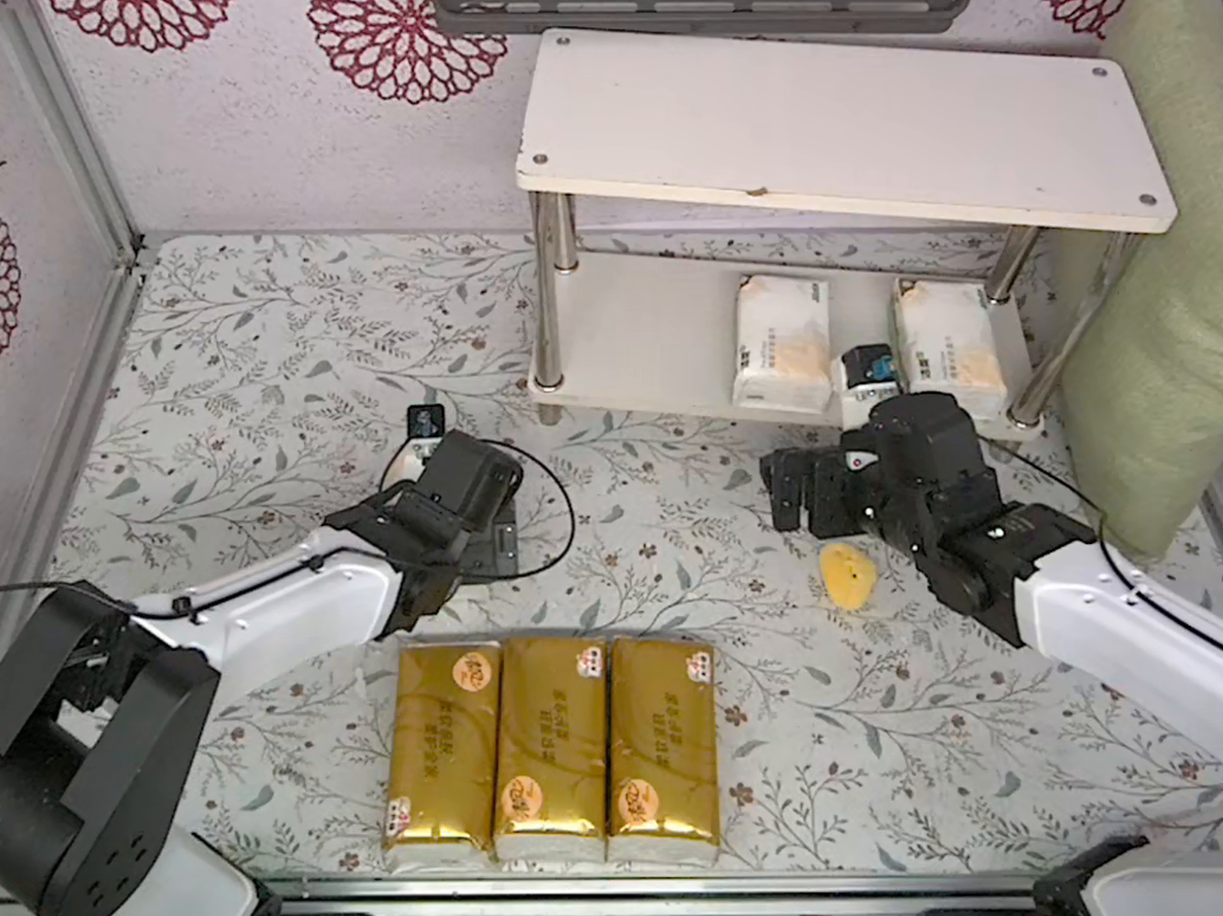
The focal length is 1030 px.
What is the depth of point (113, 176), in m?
1.211
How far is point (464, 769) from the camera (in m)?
0.782
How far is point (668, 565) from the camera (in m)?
0.966
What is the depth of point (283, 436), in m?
1.064
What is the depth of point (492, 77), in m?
1.127
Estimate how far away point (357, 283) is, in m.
1.198
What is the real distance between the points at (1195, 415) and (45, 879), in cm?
82.9
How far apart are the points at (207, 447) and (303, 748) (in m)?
0.334
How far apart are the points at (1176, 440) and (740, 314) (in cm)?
38.9
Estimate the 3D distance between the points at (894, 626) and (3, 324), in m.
0.908
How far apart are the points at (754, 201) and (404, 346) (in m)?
0.490
